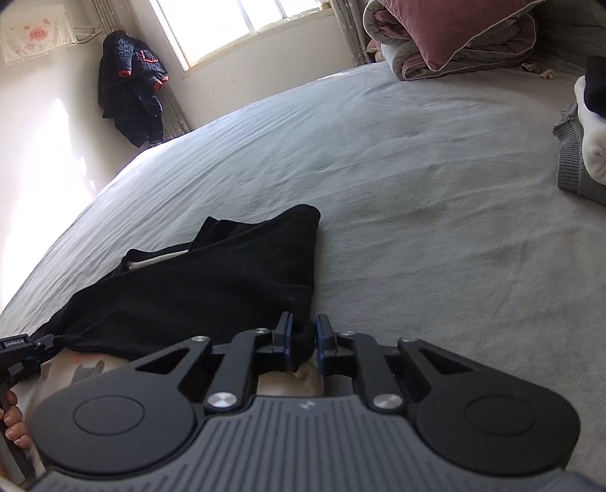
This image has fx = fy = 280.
dark jacket pixel ... (130, 87)
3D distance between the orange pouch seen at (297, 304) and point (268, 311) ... not found
camera range to point (103, 152) ... 180.5 cm
point (93, 191)/point (311, 255) farther from lens ... point (93, 191)
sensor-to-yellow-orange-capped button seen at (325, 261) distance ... not in view
